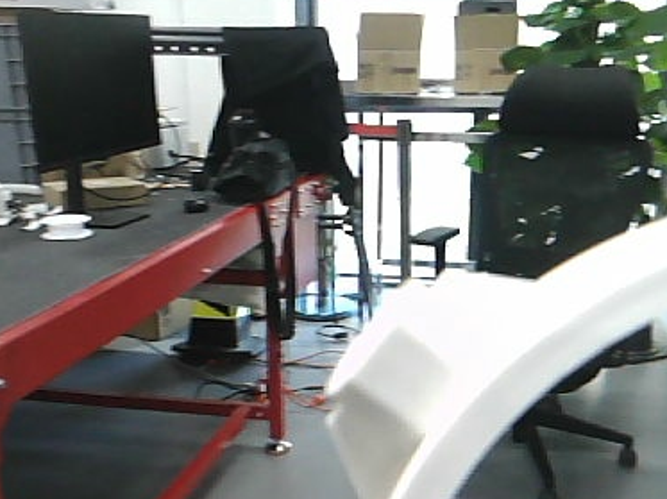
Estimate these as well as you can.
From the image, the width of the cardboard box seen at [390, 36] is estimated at 0.2 metres.
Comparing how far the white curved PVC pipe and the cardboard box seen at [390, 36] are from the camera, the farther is the cardboard box.
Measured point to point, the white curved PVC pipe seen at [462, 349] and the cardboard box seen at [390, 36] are 3.4 metres apart.
